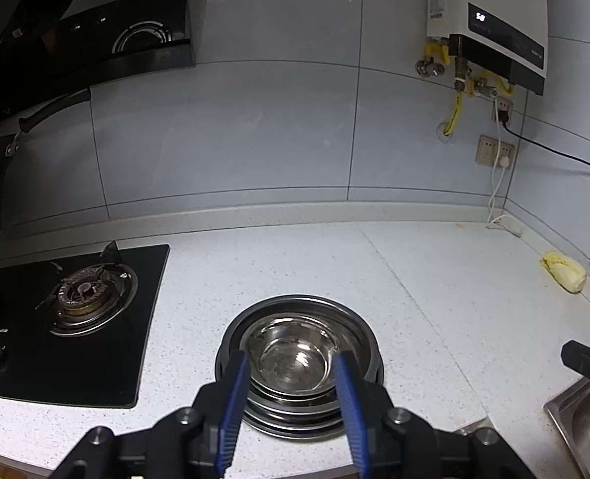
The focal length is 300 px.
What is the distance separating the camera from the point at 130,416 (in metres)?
0.275

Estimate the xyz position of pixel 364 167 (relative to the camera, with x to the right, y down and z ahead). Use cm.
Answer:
(16.9, -17.8, 71.5)

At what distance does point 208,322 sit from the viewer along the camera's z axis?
43.1 centimetres

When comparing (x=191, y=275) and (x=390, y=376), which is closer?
(x=390, y=376)

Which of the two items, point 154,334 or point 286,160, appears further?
point 286,160

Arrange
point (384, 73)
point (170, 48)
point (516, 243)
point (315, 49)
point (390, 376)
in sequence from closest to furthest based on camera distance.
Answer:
1. point (390, 376)
2. point (170, 48)
3. point (315, 49)
4. point (384, 73)
5. point (516, 243)

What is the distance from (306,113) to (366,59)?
7.61 inches

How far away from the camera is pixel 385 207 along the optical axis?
2.500 feet

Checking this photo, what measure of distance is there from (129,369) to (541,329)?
0.702 metres

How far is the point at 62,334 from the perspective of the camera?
0.362 metres

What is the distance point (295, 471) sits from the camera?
9.39 inches

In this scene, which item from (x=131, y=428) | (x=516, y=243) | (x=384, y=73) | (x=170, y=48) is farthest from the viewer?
(x=516, y=243)

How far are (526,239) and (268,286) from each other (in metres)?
0.807

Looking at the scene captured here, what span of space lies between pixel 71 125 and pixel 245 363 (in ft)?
2.319

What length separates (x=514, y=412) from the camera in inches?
10.92

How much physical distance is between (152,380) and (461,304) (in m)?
0.519

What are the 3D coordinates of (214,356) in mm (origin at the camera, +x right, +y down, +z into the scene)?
(-109, 154, 373)

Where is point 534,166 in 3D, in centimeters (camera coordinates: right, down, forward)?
(73.6, -25.5, 70.5)

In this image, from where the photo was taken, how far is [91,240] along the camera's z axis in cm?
63.1

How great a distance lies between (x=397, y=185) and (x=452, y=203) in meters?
0.209

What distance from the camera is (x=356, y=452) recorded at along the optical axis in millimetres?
67

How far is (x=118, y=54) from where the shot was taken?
1.371 feet
